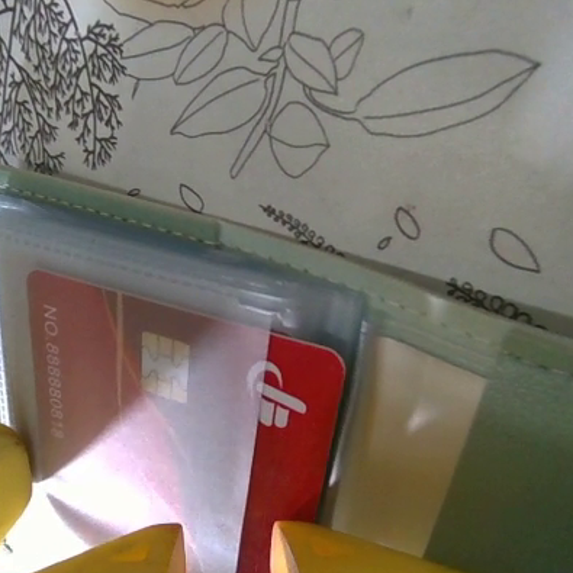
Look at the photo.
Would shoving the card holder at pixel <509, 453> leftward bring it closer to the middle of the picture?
yes

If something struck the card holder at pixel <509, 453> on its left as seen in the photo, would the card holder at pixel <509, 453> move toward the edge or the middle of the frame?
the edge

